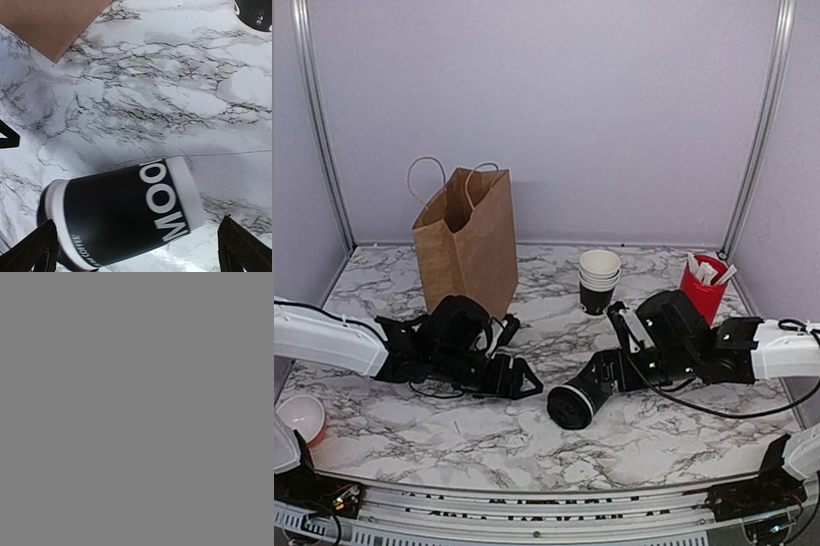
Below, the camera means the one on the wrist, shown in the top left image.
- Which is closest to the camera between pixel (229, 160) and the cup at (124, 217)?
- The cup at (124, 217).
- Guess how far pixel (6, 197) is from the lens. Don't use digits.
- Twenty-five centimetres.
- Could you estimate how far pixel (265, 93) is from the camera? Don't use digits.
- Seventeen centimetres.
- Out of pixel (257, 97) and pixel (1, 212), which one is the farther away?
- Pixel (1, 212).
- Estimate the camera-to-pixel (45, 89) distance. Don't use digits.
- Twenty-six centimetres.
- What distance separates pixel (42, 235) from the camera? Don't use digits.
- Eight centimetres.
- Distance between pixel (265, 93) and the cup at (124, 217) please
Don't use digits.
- Eighteen centimetres.
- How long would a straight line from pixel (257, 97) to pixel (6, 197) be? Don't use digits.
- Thirty-six centimetres.
